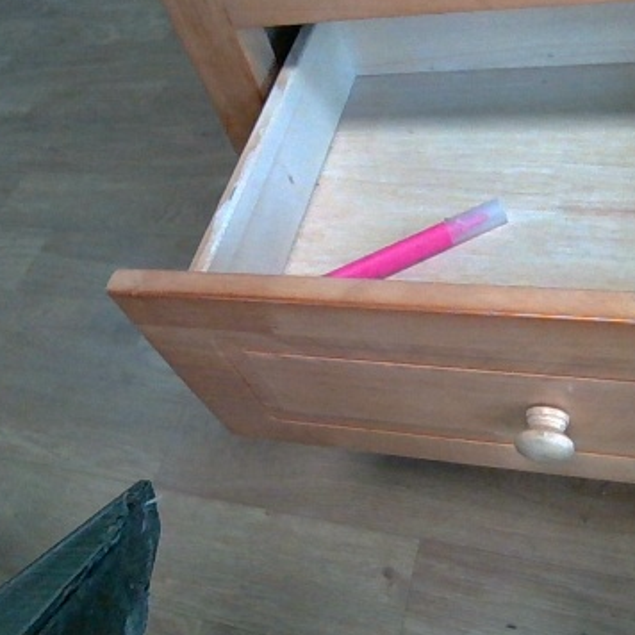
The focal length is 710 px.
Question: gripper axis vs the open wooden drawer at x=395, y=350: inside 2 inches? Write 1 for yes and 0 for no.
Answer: 0

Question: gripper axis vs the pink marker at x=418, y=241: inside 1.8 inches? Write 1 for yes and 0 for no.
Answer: 0

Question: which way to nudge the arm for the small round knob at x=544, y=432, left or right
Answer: Looks like right.

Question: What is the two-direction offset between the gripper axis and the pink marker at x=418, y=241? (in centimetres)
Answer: The sideways and vertical offset from the gripper's axis to the pink marker at x=418, y=241 is 1.4 centimetres to the right and 8.5 centimetres down.

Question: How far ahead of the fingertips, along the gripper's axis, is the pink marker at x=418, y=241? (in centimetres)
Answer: About 30.5 centimetres along the axis.

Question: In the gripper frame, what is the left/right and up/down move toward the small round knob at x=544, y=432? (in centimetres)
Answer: To line the gripper up with the small round knob at x=544, y=432 in its own frame, it should move 6.0 centimetres to the right and 10.9 centimetres down.

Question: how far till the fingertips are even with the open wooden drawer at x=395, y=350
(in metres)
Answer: Approx. 0.171 metres.

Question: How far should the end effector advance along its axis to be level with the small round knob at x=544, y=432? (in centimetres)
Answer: 15.8 centimetres or so.

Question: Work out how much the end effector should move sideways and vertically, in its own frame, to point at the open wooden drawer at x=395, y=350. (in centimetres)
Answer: It's 0.1 centimetres to the left and 7.8 centimetres down.

